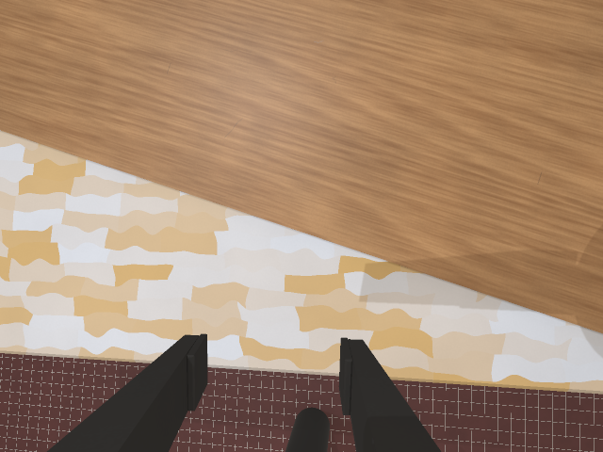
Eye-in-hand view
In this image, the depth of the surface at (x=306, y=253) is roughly 21.9 centimeters.
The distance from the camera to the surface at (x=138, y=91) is 23.4 centimeters.
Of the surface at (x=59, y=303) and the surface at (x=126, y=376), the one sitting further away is the surface at (x=126, y=376).
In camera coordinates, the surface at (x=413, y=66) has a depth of 21.7 centimeters.
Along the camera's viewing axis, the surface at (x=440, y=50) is 21.6 centimeters out.
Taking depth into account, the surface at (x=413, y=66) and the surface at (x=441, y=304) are 12.5 centimeters apart.
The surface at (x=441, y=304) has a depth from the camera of 21.0 centimeters.
